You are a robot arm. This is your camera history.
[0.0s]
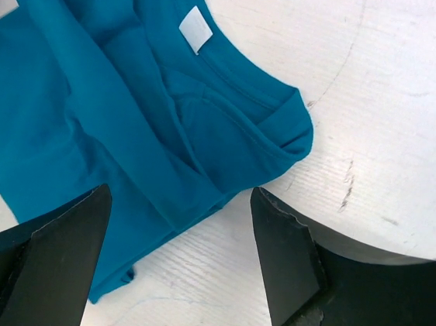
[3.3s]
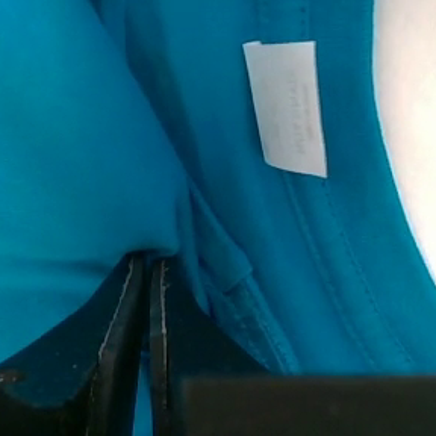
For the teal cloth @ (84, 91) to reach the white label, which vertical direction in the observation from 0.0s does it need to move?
Up.
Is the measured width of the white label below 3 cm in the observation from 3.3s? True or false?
True.
